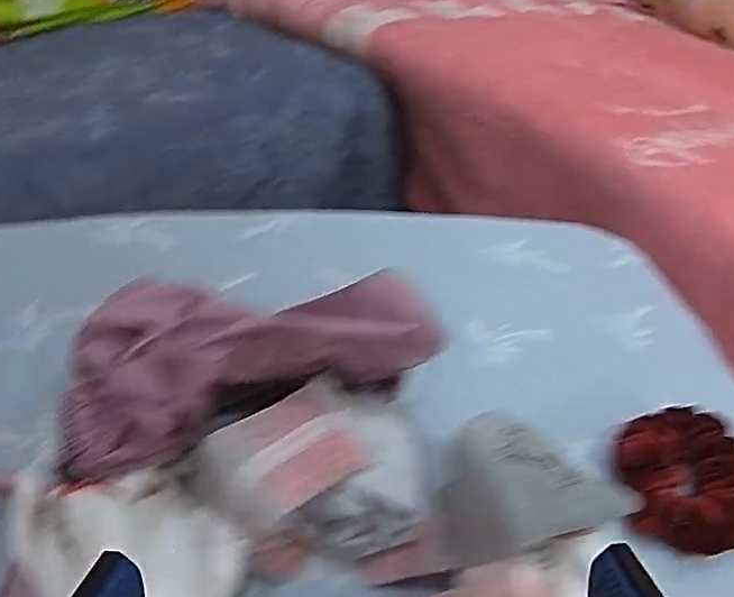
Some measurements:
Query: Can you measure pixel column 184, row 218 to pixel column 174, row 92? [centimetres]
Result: about 28.5 centimetres
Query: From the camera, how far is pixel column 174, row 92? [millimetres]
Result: about 678 millimetres
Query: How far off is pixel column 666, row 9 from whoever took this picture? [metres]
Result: about 1.099 metres
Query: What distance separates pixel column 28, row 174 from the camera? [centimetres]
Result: about 53.2 centimetres
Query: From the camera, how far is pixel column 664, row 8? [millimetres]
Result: about 1100 millimetres
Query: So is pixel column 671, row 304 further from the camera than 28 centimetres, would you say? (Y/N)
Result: Y
